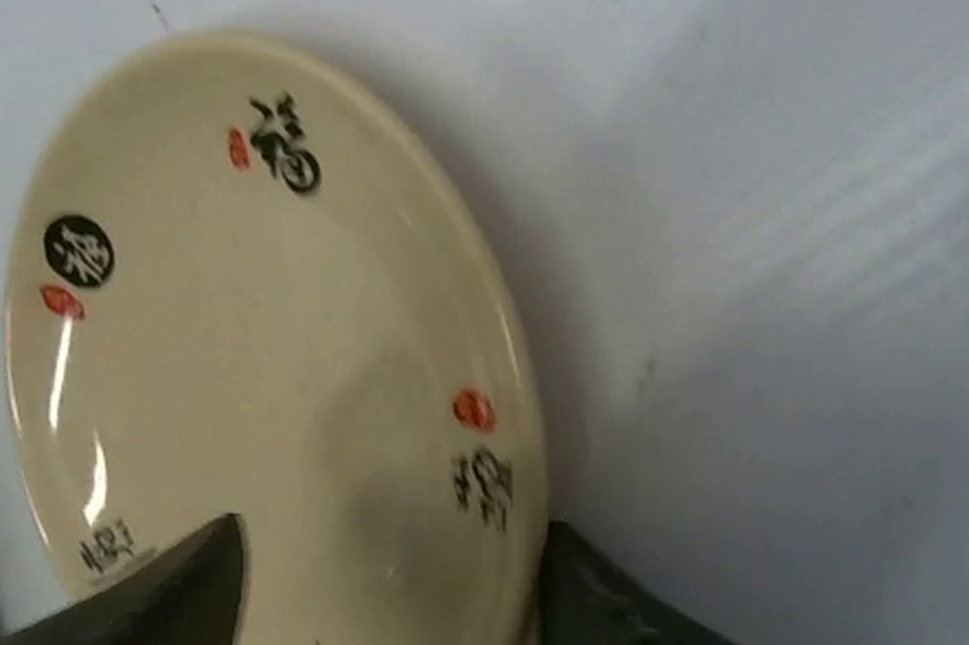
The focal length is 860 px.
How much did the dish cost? I can't tell the price of the dish from a photo.
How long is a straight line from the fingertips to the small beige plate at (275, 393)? 4.1 centimetres
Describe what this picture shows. A shiny beige plate with black and red character designs around its rim is seen on a pale surface, with dark gripper fingers at the bottom edge.
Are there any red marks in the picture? Yes, there are.
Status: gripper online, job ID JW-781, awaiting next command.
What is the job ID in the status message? The job ID is JW-781.
